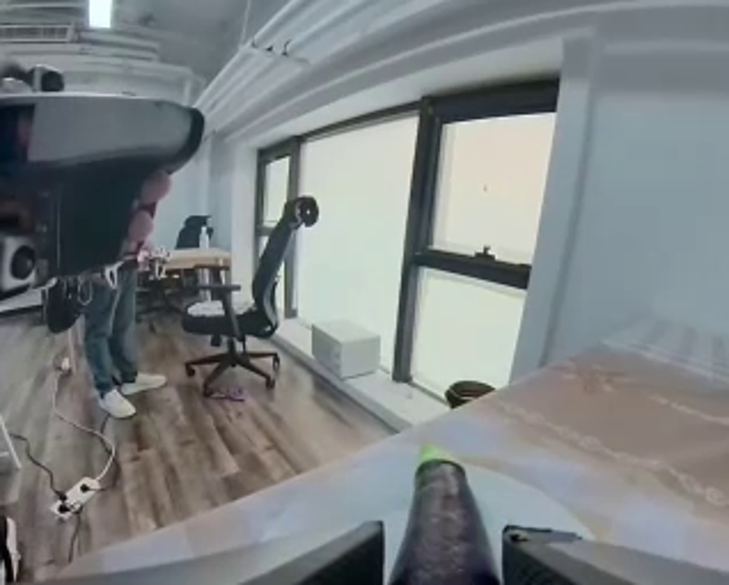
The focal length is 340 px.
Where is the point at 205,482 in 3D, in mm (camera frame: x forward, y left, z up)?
(1275, 687, -743)

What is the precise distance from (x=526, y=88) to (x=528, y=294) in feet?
3.17

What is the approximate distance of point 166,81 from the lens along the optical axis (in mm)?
3947

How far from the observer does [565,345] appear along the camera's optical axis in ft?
3.49

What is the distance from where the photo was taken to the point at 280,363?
2564mm

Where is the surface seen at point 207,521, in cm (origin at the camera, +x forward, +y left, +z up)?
(15.9, 9.0, -11.7)

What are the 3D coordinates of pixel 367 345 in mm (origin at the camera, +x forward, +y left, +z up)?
(2257, -17, -340)

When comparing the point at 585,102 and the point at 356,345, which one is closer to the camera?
the point at 585,102

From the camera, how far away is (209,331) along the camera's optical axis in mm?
2105

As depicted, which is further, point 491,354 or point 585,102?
point 491,354

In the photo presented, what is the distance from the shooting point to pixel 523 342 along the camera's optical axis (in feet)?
3.83

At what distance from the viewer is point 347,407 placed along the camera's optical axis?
1985 mm

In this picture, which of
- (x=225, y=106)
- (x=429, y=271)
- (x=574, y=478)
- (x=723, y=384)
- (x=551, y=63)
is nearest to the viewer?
(x=574, y=478)

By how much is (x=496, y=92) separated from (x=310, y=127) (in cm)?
170.3

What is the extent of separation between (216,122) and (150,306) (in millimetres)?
1997

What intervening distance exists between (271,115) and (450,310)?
236.6cm

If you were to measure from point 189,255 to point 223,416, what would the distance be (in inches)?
64.44

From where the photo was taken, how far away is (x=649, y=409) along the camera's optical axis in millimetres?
262

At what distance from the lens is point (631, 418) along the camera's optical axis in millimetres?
247

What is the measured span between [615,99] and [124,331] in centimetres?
264.7

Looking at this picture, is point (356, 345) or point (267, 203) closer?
point (356, 345)

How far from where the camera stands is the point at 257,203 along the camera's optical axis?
406.0 cm

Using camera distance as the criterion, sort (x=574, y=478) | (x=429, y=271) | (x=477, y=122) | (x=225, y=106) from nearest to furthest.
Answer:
(x=574, y=478)
(x=477, y=122)
(x=429, y=271)
(x=225, y=106)
